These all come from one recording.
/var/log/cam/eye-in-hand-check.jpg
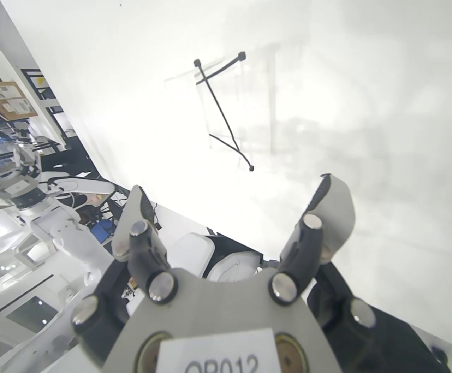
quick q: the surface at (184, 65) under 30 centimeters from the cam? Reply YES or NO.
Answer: YES
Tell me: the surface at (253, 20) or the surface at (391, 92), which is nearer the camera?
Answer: The surface at (391, 92)
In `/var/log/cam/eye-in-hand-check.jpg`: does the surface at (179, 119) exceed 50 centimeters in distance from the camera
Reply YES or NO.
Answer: NO
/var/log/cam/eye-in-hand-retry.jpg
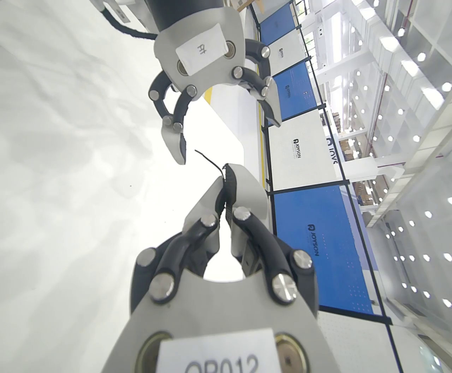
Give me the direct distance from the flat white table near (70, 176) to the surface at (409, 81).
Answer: About 432.2 centimeters
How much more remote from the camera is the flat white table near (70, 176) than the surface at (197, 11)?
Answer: About 8.5 centimeters
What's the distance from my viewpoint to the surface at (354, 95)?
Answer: About 456.4 centimeters
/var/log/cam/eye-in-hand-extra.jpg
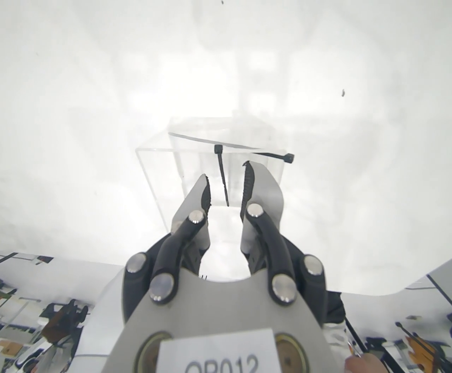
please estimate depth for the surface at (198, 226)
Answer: About 8.2 centimeters
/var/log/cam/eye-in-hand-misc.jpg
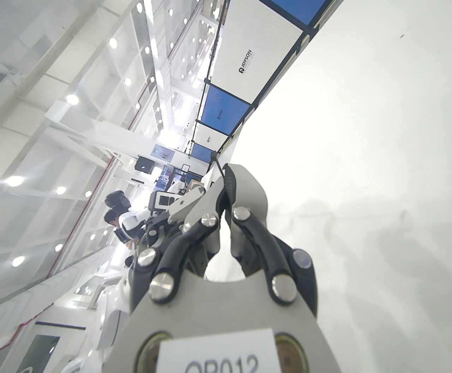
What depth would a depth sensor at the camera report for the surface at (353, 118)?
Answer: About 17.3 centimeters
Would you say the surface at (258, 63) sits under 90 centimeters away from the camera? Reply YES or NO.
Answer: NO
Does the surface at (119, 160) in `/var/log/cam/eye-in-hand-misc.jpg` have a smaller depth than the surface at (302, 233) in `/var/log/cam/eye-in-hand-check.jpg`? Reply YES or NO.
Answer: NO
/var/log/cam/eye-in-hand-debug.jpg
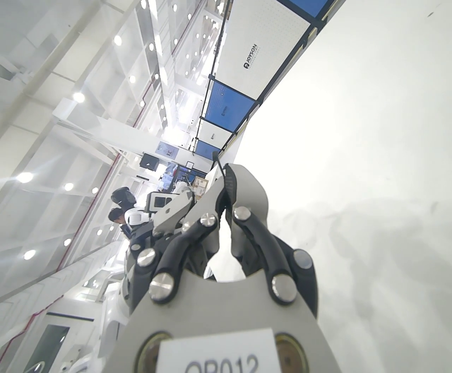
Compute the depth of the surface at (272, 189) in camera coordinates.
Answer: About 29.3 centimeters
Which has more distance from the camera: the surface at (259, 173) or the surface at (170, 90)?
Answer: The surface at (170, 90)
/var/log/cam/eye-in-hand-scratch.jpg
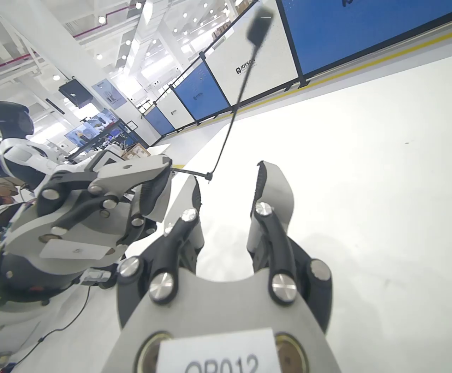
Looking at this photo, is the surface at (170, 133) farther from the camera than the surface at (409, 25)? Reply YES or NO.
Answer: YES
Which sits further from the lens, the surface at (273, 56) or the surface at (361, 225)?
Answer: The surface at (273, 56)
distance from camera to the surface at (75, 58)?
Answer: About 245.2 centimeters
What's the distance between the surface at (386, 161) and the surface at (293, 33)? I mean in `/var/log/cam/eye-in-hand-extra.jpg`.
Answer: About 12.1 centimeters
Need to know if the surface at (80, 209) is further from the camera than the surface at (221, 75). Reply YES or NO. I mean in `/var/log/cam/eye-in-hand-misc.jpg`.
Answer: YES
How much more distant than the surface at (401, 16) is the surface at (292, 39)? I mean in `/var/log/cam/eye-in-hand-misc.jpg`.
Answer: About 147.0 centimeters
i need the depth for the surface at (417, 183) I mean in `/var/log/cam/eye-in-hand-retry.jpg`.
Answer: About 356.2 centimeters
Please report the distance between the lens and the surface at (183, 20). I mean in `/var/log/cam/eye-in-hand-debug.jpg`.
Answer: About 426.5 centimeters
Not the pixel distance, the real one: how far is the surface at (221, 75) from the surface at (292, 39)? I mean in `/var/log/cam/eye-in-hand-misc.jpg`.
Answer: About 91.0 centimeters
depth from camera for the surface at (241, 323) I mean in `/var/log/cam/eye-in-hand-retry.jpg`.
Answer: About 4.8 centimeters
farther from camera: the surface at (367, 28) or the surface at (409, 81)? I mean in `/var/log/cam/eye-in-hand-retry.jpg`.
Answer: The surface at (367, 28)
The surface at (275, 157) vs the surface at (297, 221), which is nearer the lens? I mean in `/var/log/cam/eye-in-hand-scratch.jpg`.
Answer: The surface at (297, 221)
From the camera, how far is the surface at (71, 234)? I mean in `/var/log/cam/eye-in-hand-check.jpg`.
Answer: About 53.4 centimeters
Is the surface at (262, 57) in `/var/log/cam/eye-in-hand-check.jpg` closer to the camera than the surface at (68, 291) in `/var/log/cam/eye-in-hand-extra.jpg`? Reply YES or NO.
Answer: YES
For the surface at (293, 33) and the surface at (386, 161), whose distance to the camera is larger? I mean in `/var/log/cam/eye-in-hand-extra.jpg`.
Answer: The surface at (386, 161)
